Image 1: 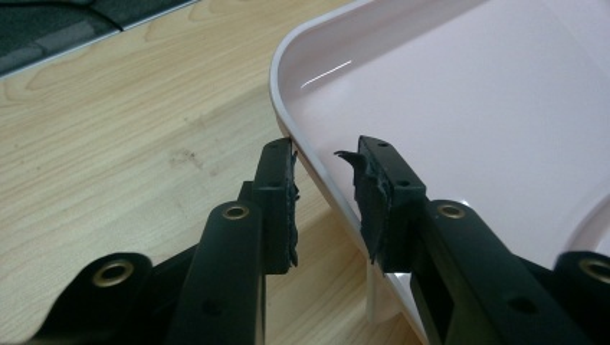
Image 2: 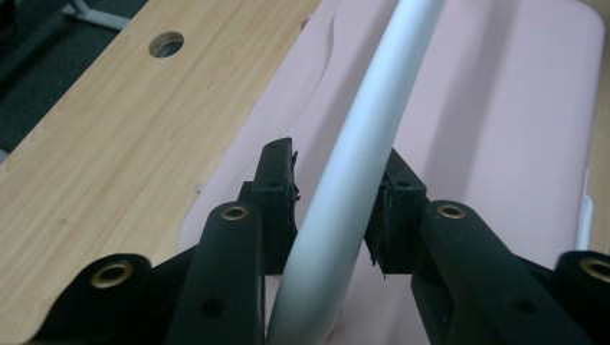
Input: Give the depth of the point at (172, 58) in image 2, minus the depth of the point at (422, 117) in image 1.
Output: 22.2 cm
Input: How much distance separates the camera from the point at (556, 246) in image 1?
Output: 18.3 cm
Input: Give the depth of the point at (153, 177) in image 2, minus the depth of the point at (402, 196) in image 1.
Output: 24.7 cm
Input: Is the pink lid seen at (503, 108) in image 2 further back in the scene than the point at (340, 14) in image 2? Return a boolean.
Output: false
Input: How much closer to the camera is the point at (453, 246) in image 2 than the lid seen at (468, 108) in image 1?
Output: 12.5 cm
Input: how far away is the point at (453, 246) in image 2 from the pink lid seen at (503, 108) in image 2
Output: 16.9 cm
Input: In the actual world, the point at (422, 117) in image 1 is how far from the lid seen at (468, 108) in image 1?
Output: 3.2 cm
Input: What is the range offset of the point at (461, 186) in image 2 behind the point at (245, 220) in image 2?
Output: 10.3 cm
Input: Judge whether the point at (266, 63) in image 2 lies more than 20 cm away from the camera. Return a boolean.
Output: true
